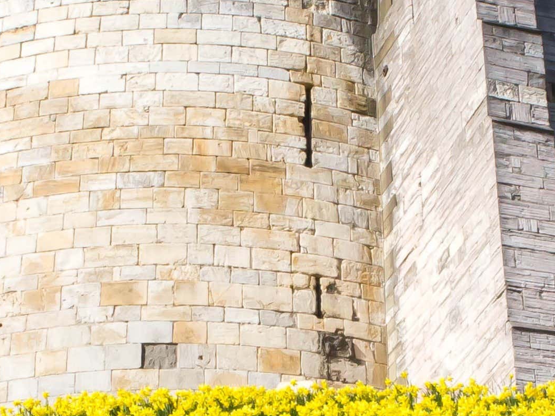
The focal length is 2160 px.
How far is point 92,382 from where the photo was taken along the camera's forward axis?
1778 centimetres

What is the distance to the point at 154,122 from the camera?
19238 mm

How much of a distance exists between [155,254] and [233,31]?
2.60m

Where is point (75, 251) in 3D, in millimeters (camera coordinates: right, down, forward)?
(-1703, 369, 18503)

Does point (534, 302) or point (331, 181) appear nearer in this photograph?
point (534, 302)

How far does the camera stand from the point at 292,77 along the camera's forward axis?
65.2ft

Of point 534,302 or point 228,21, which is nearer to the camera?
point 534,302

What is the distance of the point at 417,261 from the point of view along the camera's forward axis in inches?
712

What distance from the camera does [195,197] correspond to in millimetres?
18773

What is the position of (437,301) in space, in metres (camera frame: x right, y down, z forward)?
(1.29, 0.76, 17.37)

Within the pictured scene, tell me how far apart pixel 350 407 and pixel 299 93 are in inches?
256

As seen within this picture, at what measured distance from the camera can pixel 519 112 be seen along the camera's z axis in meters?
17.2

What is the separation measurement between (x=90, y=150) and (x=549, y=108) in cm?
410

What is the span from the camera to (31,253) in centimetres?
1858

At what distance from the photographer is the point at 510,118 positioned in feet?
56.4

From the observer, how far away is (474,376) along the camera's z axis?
649 inches

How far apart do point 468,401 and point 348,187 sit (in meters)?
5.82

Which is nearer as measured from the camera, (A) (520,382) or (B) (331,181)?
(A) (520,382)

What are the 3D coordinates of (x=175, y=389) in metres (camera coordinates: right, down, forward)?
(-0.82, 1.47, 17.74)

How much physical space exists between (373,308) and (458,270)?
174 centimetres

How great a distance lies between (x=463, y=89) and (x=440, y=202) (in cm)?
96
